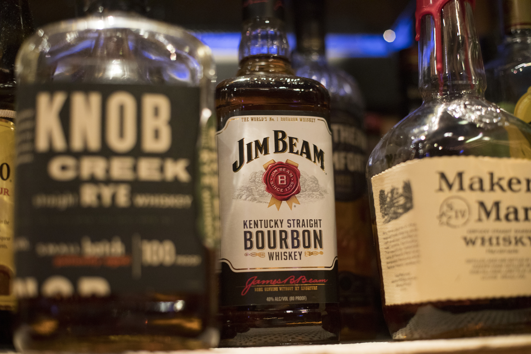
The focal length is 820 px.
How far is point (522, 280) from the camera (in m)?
0.463
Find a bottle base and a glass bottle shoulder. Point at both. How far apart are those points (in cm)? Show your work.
Bottle base: at (280, 326), depth ≈ 49.2 cm
Glass bottle shoulder: at (113, 52), depth ≈ 47.4 cm
Offset in the image plane ≈ 18.8 cm
Depth offset = 49.2 − 47.4 = 1.8 cm
Distance = √(offset in the image plane² + depth offset²) = √(18.8² + 1.8²) = 18.9 cm
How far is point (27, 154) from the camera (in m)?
0.437
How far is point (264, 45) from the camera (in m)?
0.564
